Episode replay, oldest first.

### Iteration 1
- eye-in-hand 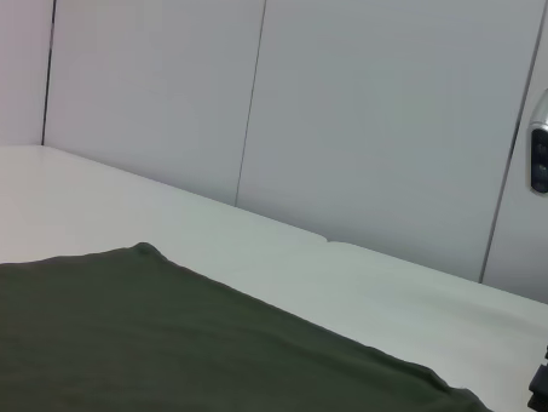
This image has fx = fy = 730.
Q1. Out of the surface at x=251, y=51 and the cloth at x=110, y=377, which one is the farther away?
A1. The surface at x=251, y=51

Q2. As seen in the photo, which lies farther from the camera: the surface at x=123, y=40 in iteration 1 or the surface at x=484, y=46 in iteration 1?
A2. The surface at x=123, y=40 in iteration 1

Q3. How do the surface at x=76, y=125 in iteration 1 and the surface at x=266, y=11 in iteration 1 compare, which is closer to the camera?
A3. The surface at x=266, y=11 in iteration 1


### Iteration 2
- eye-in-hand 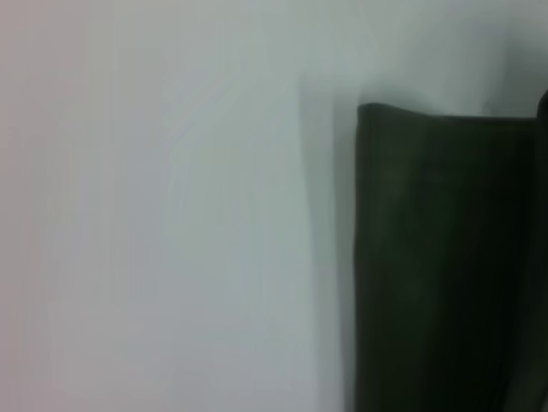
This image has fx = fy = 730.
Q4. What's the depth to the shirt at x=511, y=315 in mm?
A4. 200 mm


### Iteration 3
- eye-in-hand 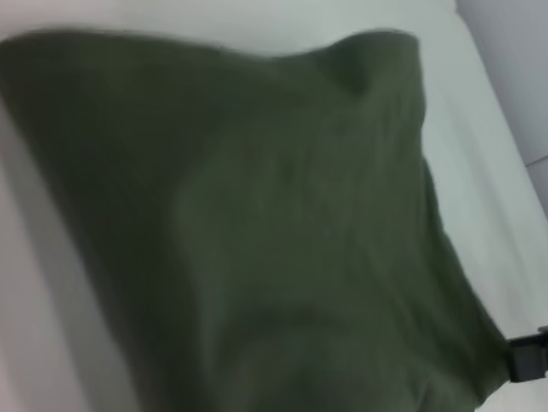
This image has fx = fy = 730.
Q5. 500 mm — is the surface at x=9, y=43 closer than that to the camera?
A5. Yes

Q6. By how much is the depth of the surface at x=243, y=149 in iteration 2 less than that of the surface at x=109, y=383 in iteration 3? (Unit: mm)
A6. 68 mm

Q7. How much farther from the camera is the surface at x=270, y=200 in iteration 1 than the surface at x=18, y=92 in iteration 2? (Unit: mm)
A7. 861 mm

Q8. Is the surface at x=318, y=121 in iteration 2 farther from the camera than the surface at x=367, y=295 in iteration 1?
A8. No

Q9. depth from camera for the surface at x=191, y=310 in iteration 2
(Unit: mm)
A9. 178 mm

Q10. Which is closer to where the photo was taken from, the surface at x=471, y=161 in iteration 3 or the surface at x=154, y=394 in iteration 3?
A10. The surface at x=154, y=394 in iteration 3

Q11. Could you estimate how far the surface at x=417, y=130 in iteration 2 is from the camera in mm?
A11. 198 mm

